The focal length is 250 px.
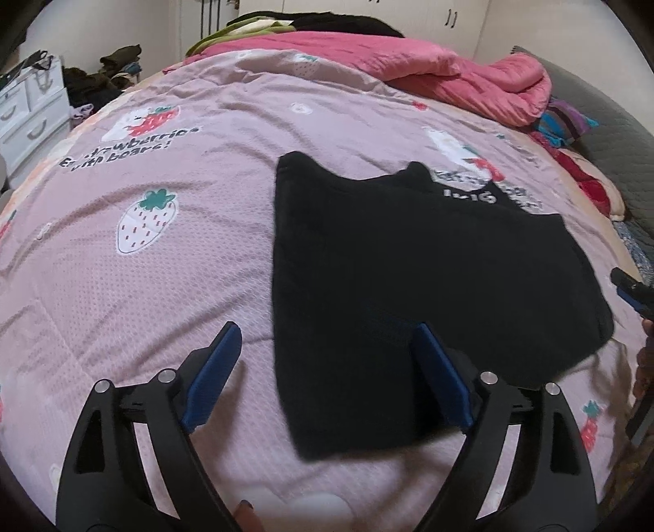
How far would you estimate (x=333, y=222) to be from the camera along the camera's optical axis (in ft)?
0.629

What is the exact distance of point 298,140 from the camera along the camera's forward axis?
279 millimetres

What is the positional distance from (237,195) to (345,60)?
0.563 m

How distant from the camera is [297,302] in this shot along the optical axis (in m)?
0.142

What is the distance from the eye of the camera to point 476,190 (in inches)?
11.14

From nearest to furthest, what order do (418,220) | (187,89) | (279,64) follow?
(418,220) → (187,89) → (279,64)

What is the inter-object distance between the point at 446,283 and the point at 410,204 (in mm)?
90

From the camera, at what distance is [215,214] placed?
19.2 cm

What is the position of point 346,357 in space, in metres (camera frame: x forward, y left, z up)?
(0.126, -0.011, -0.051)

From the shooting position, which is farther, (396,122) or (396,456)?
(396,122)

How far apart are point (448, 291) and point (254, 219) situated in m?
0.160

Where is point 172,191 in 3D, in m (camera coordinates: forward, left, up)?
(0.202, 0.148, 0.066)

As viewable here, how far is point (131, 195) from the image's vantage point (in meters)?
0.191

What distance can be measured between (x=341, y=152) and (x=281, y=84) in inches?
9.50

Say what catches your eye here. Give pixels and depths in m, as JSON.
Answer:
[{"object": "small black garment", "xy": [429, 278], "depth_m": 0.172}, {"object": "pink strawberry-print bedspread", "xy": [143, 266], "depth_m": 0.152}]

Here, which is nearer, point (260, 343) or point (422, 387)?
point (422, 387)

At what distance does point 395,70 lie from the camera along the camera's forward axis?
56.7 cm

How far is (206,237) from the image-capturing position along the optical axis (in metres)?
0.177
